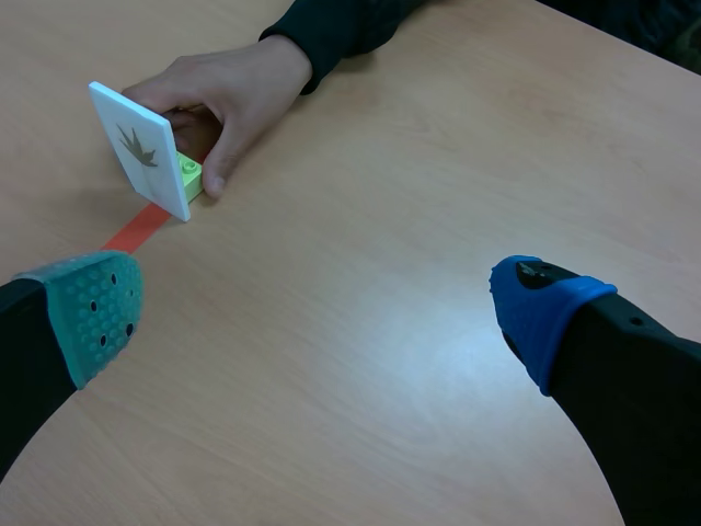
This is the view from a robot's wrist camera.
Q: Work out how much farther the small green brick at (192, 173) lies from the camera than the card at (141, 150) does.
A: 4.7 cm
Q: Give me the range from the camera to point (359, 248).
A: 33.3 cm
Q: Give the 3D distance separating the card at (141, 150) and the small green brick at (192, 173).
A: 4.9 cm
Q: How far off is point (435, 238) from point (359, 248)?
A: 6.3 cm
Q: Of the two, point (452, 271) and point (149, 499), which is closest to the camera?
A: Point (149, 499)
